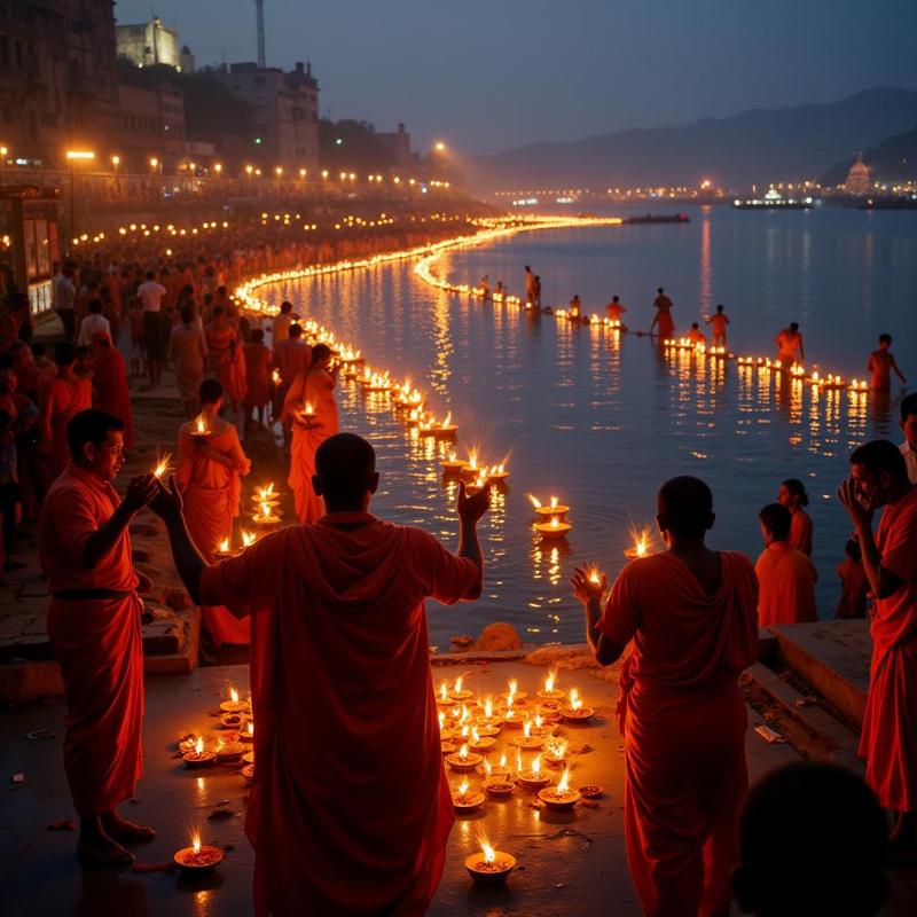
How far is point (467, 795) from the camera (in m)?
5.60
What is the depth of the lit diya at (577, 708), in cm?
660.5
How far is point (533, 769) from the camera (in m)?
5.78
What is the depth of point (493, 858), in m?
4.89
